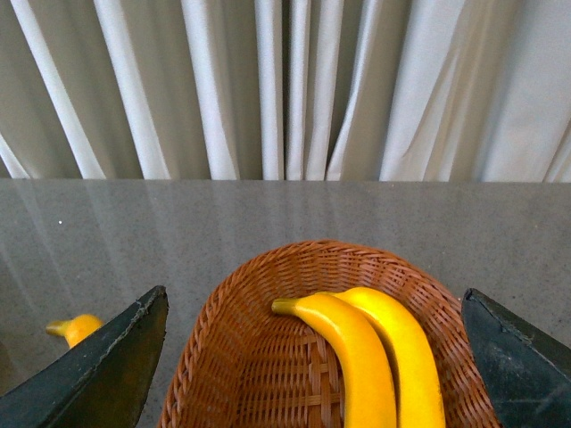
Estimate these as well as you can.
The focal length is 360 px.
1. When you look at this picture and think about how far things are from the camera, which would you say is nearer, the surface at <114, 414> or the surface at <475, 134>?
The surface at <114, 414>
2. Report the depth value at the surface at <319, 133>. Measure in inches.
Around 23.4 inches
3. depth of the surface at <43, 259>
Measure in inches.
Around 18.8 inches
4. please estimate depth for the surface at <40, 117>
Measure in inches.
Around 25.6 inches
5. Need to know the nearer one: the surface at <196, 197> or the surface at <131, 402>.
The surface at <131, 402>
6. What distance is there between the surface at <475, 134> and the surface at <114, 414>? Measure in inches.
Around 26.6 inches
